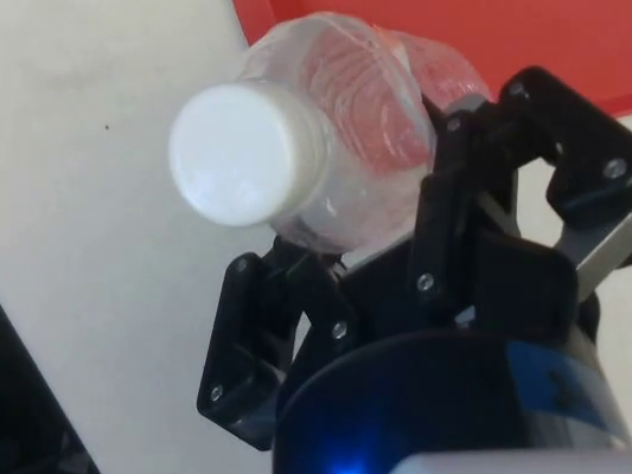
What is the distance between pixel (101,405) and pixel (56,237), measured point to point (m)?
0.171 m
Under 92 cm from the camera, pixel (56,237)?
Yes
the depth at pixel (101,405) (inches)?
25.7 in
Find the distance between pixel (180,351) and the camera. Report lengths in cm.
61.3 cm
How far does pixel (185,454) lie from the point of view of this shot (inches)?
26.2 in
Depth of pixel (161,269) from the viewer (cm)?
57.7 cm
